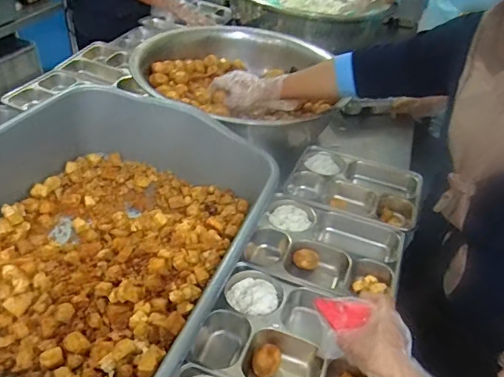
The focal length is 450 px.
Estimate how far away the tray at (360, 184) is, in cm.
101.5
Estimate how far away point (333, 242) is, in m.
0.83
